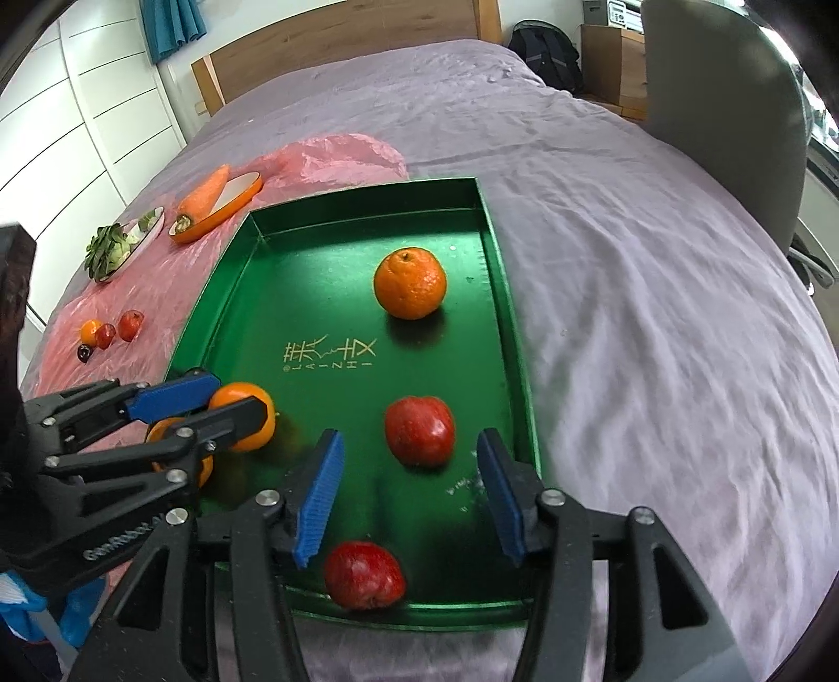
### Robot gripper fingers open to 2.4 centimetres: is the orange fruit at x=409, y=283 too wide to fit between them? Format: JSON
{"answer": true}

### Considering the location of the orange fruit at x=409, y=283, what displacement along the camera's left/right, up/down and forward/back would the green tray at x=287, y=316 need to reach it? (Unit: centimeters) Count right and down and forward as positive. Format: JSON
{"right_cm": 8.7, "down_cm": -1.2, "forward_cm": -4.4}

